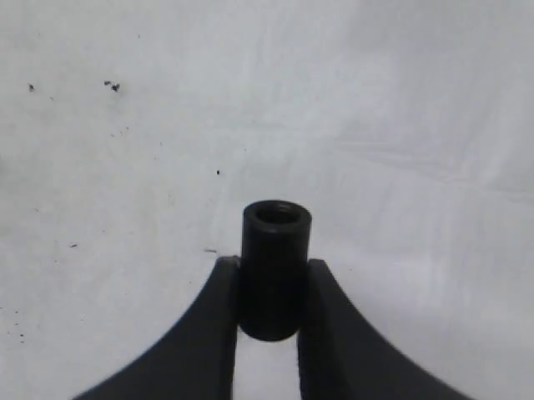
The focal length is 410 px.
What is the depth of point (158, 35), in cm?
23.5
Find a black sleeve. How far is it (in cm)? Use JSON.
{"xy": [277, 229], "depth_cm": 10.2}
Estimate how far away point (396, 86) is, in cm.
24.1
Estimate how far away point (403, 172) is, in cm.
24.0
